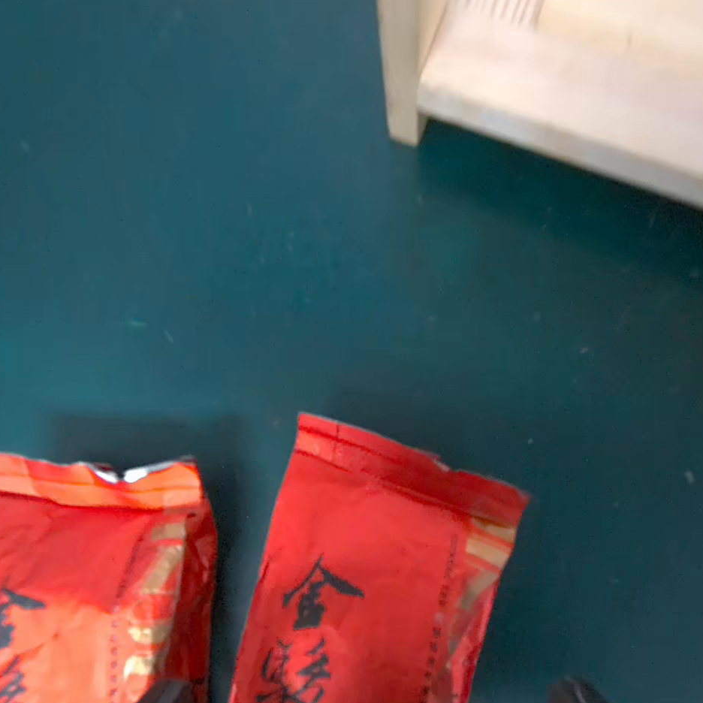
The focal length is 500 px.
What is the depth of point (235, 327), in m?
0.14
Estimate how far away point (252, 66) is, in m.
0.14
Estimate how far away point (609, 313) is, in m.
0.13
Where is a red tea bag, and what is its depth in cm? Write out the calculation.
Position in the image: (389, 542)
Edges: (240, 648), (467, 697)
Size in pixels = sqrt((467 - 240)^2 + (697 - 648)^2) = 232 px
Real size ≈ 4.9 cm
Distance = focal length * real size / size in pixels = 500 * 4.9 / 232 = 10.6 cm
